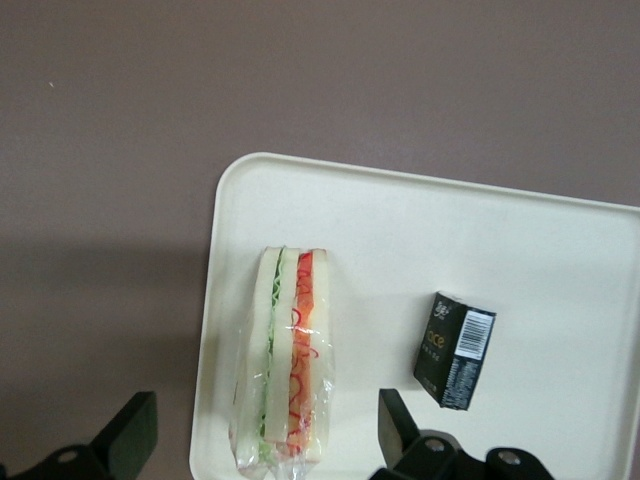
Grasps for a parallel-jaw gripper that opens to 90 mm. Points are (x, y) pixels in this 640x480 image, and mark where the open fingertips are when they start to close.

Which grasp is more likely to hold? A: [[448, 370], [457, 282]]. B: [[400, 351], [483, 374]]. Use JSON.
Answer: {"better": "B", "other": "finger_hits_object"}

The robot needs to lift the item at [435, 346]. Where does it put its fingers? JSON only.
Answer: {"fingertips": [[427, 400], [468, 293]]}

